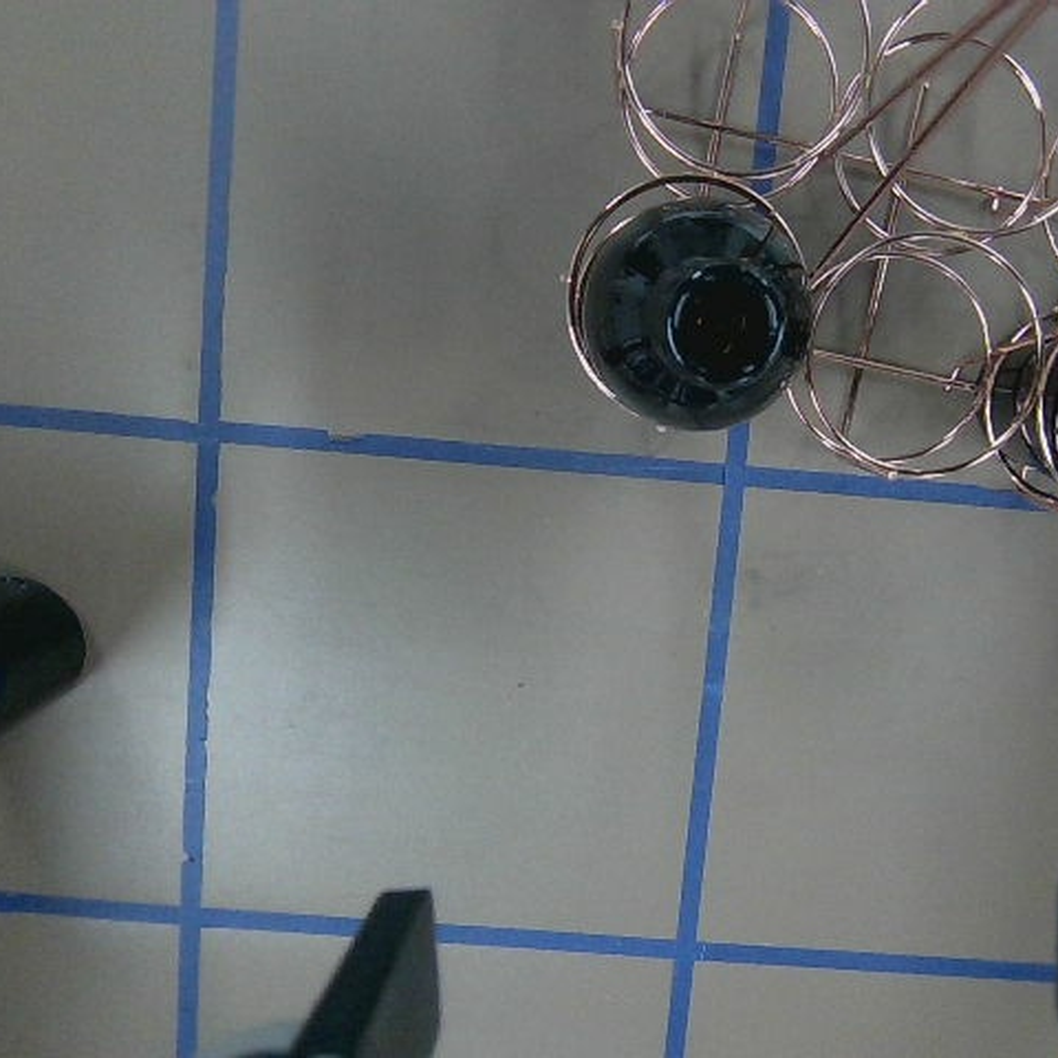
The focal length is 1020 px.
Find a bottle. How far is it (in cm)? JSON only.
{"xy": [695, 314], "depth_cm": 21.3}
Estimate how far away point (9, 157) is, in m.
0.449
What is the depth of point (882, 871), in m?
0.502
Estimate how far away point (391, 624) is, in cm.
48.0
